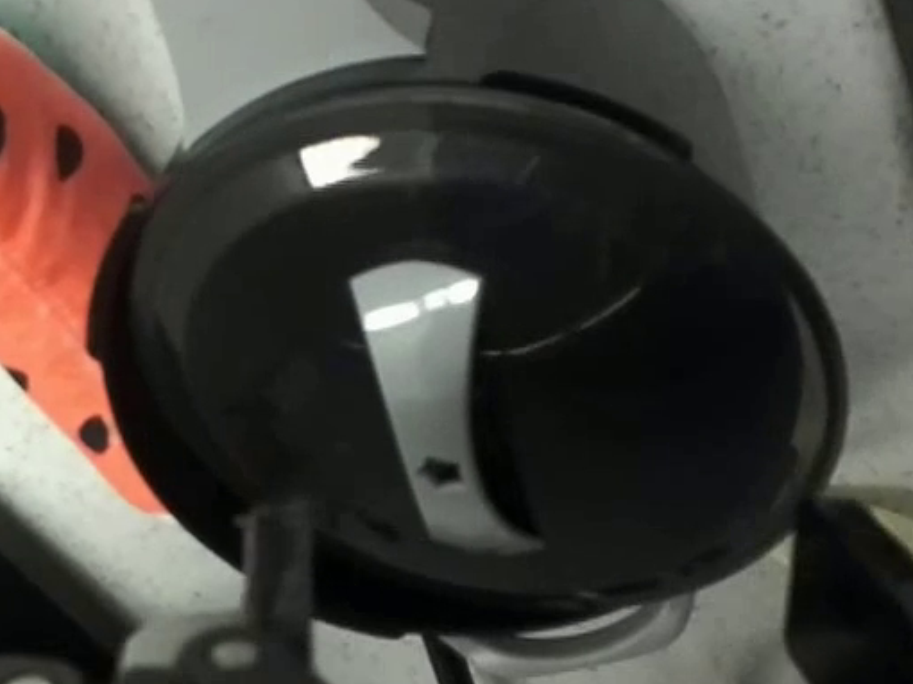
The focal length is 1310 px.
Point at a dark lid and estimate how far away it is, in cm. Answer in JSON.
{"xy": [468, 333], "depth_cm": 18.6}
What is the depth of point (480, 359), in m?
0.189
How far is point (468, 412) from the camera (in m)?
0.194
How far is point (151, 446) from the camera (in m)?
0.218
